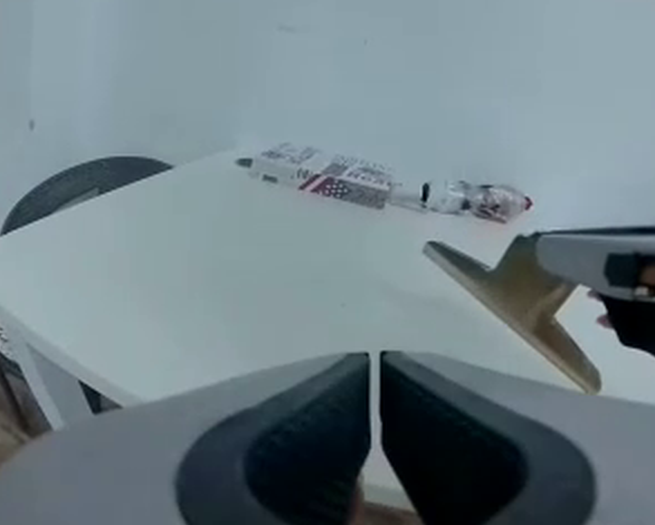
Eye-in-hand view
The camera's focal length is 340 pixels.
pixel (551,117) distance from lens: 55.0 centimetres.
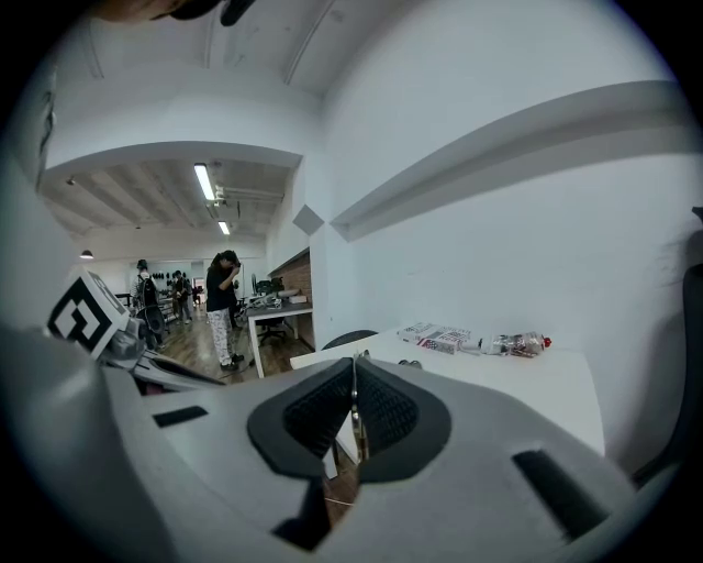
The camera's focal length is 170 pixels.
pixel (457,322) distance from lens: 61.9 centimetres.
